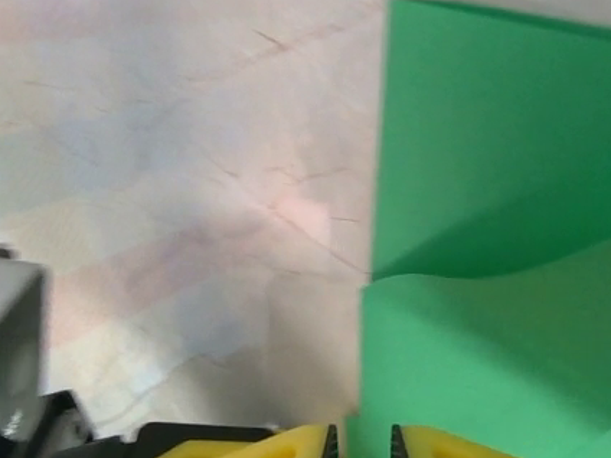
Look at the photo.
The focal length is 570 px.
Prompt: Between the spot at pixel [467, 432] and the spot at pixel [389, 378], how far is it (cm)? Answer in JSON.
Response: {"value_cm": 2.1}

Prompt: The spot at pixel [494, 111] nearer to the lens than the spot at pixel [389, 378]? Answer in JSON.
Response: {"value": true}

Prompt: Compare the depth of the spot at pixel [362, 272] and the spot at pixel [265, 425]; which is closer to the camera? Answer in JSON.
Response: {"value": "spot at pixel [362, 272]"}

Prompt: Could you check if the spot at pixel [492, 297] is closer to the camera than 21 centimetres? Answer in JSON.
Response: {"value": true}

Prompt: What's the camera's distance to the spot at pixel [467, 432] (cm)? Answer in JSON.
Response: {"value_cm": 11.6}

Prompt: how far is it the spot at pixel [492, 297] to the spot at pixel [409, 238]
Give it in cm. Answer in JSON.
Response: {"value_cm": 2.0}

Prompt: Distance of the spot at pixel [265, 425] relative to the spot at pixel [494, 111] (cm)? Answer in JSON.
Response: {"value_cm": 13.4}

